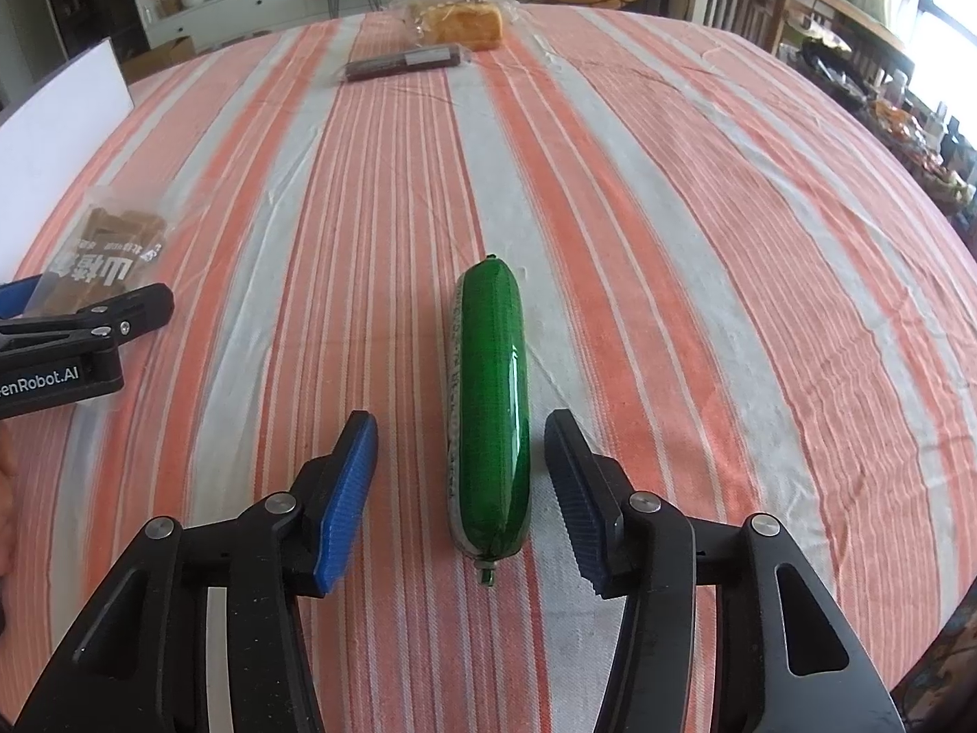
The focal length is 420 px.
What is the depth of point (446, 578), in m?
0.10
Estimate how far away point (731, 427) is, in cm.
12.1
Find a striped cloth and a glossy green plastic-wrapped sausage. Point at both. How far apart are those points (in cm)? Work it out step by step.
Striped cloth: at (757, 318), depth ≈ 14.6 cm
Glossy green plastic-wrapped sausage: at (490, 427), depth ≈ 10.7 cm
Gap across the image ≈ 12.1 cm
Depth gap = 14.6 − 10.7 = 3.9 cm
Straight-line distance = √(gap across the image² + depth gap²) = √(12.1² + 3.9²) = 12.7 cm
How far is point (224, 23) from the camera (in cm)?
198.1
